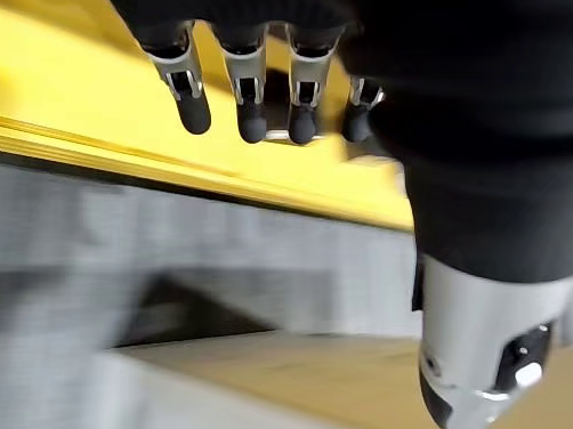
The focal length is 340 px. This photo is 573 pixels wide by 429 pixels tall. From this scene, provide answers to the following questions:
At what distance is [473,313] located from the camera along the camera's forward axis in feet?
0.253

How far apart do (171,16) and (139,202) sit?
58.6 cm

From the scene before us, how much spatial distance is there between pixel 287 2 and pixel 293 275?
2.384ft

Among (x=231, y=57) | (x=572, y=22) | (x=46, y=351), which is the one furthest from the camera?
(x=46, y=351)

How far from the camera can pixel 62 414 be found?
0.474 m

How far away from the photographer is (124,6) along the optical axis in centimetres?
7.8

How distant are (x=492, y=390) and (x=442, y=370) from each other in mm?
13

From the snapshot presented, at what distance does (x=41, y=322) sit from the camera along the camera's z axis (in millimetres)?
494

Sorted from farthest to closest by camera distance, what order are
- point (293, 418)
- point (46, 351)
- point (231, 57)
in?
1. point (46, 351)
2. point (293, 418)
3. point (231, 57)

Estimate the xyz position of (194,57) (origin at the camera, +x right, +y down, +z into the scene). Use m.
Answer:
(-0.035, -0.060, 0.132)

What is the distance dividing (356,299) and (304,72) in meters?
0.818

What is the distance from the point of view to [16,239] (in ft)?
1.655

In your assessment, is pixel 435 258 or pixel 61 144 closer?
pixel 435 258

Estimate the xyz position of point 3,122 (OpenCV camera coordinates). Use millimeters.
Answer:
(-248, -81, 307)

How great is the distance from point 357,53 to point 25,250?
1.965 feet

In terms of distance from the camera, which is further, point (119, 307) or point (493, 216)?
point (119, 307)

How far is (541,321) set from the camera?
0.073 m

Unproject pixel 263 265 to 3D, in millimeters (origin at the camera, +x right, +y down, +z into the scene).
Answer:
(-50, 108, 730)

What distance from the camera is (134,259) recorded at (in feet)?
1.916

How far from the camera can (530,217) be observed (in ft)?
0.195

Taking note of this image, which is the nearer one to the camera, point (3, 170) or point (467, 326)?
point (467, 326)

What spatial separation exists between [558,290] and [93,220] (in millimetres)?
621

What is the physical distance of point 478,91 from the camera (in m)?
0.051
